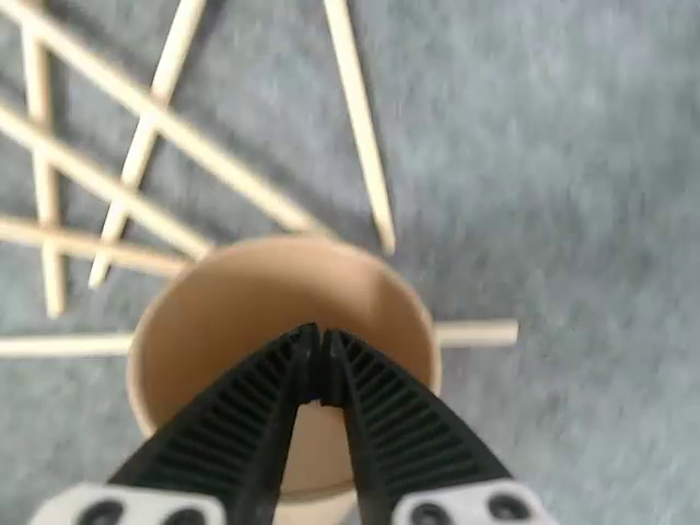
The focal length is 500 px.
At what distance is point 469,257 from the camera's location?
17.8cm

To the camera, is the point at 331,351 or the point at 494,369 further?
the point at 494,369

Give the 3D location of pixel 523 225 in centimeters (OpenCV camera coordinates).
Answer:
(6.2, -1.1, 17.4)

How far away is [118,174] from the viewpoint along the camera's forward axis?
15.9 cm

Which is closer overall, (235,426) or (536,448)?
(235,426)

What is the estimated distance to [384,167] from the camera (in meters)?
0.16

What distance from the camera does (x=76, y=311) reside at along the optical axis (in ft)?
0.58

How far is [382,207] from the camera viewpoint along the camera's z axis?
0.552 ft

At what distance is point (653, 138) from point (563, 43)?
0.05 metres

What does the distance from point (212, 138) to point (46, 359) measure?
0.11 m

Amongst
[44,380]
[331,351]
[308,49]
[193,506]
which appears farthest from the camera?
[44,380]

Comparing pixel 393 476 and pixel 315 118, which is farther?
pixel 315 118

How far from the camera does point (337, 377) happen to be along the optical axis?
0.388ft

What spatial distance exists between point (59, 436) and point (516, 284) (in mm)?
191

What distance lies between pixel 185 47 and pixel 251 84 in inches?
0.81

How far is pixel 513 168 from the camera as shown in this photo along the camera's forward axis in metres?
0.17

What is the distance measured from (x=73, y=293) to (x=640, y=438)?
0.785 ft

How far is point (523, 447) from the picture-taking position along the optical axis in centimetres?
21.7

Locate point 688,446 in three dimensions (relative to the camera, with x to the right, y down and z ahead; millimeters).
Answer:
(155, 86, 224)

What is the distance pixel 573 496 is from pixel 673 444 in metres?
0.05

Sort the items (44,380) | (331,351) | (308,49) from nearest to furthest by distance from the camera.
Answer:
(331,351), (308,49), (44,380)

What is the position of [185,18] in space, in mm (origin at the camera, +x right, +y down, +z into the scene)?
(-45, -67, 140)

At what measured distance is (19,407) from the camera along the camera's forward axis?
0.20 meters
